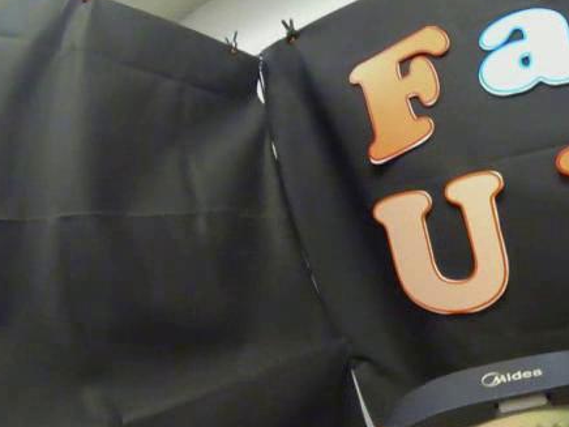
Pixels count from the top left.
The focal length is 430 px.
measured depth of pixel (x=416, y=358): 0.981 meters
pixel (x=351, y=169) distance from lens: 1.078 meters
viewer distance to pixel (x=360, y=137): 1.048 meters
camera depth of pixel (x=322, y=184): 1.151 meters
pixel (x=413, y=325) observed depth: 0.965 meters
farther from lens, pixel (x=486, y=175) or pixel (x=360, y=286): pixel (x=360, y=286)
